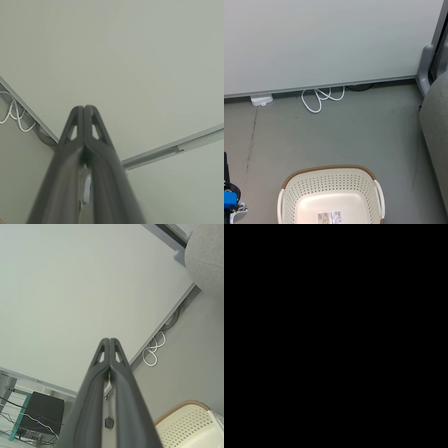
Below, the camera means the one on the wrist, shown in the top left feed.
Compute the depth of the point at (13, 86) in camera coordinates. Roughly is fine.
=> Maybe 75 cm.
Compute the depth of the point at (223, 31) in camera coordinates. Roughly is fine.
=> Maybe 66 cm.
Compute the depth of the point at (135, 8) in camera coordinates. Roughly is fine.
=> Maybe 61 cm.
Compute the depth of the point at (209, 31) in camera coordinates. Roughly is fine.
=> Maybe 66 cm.
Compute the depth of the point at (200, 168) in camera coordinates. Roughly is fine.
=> Maybe 101 cm.
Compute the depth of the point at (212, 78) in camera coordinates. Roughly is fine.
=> Maybe 75 cm.
